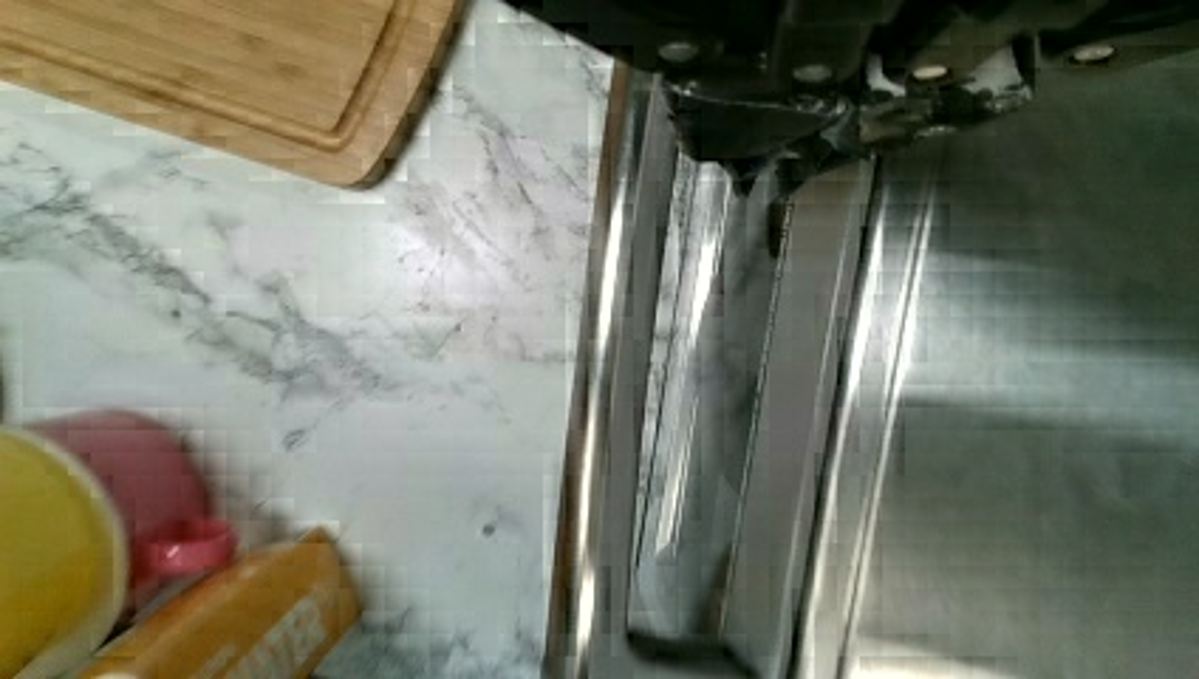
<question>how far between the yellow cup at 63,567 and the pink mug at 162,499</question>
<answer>2.7 inches.</answer>
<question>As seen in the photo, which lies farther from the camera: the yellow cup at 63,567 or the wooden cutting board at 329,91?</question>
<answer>The wooden cutting board.</answer>
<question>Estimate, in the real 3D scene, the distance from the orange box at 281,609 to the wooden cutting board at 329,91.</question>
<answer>9.0 inches.</answer>
